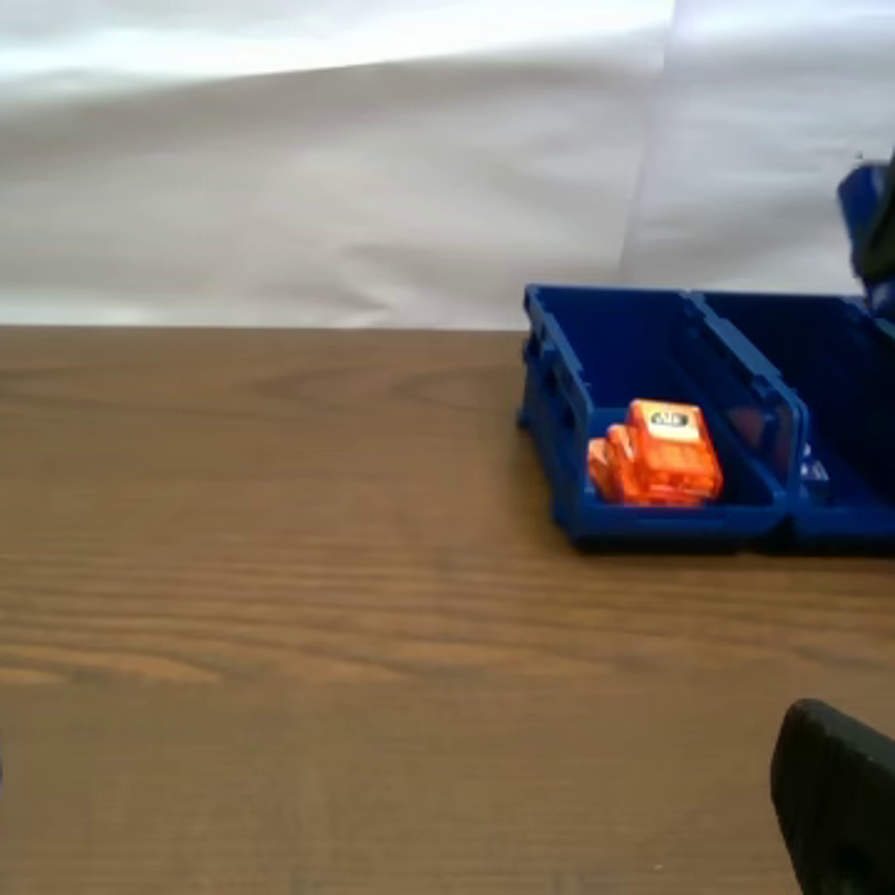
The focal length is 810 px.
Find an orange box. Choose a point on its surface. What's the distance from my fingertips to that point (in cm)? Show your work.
Where the fingertips would meet: at (370, 747), depth ≈ 9.6 cm
Orange box: at (662, 458), depth ≈ 39.0 cm
Forward = object depth − fingertip depth = 39.0 − 9.6 = 29.4 cm
Right of the fingertips ≈ 14.2 cm
Down from the fingertips ≈ -3.1 cm
Straight-line distance = √(forward² + right² + down²) = √(29.4² + 14.2² + (-3.1)²) = 32.8 cm
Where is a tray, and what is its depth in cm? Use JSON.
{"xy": [682, 508], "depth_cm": 37.1}
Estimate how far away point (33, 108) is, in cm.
53.5
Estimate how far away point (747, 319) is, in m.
0.494
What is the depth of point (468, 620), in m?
0.355
